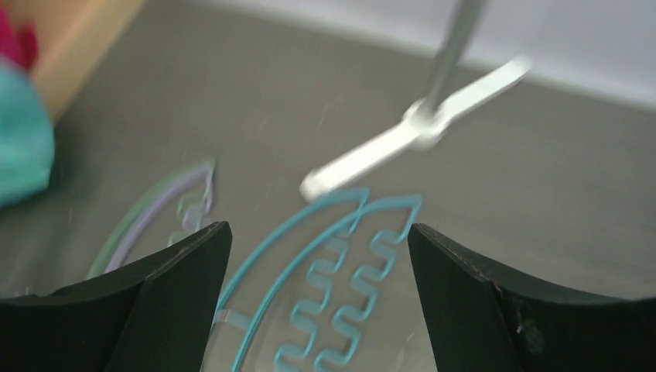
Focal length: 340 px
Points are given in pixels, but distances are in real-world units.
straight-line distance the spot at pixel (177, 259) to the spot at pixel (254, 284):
11.5 in
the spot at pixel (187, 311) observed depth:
4.1 in
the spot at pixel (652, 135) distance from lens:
17.8 in
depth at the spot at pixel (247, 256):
15.4 in
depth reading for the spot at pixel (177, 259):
3.9 in
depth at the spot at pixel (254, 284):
14.9 in
